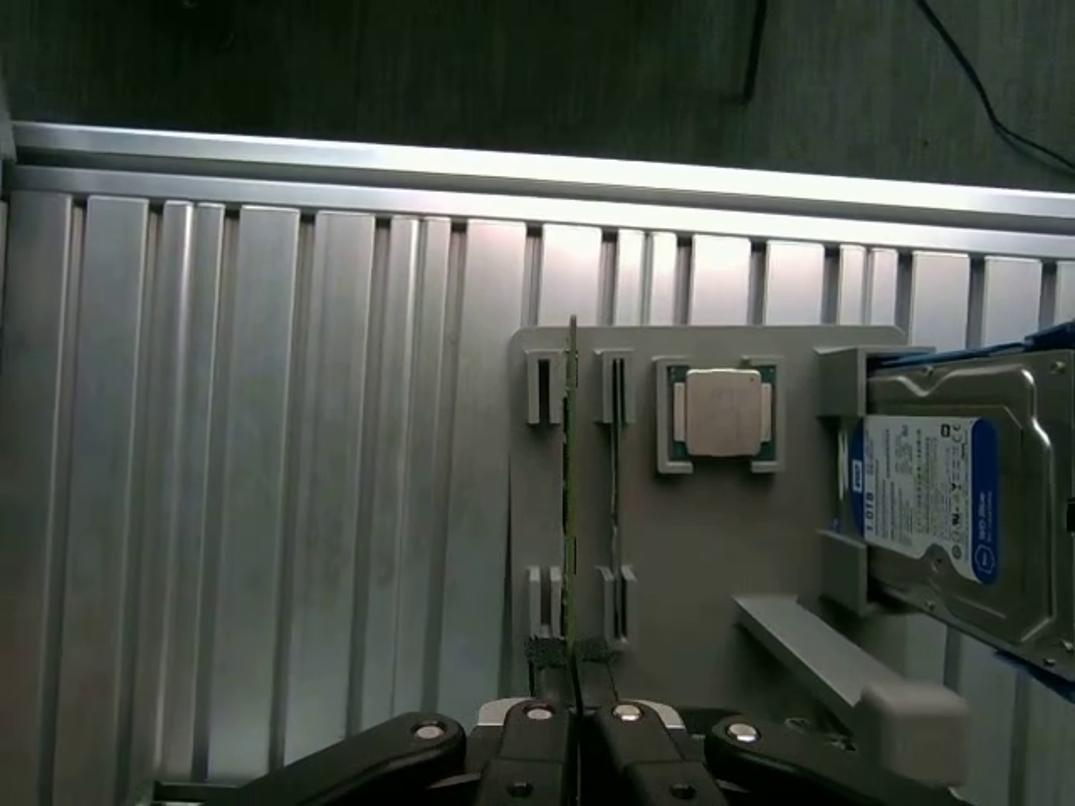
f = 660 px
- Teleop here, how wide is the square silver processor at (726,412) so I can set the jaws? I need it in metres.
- 0.043m
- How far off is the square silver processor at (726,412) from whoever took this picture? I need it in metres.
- 0.325m
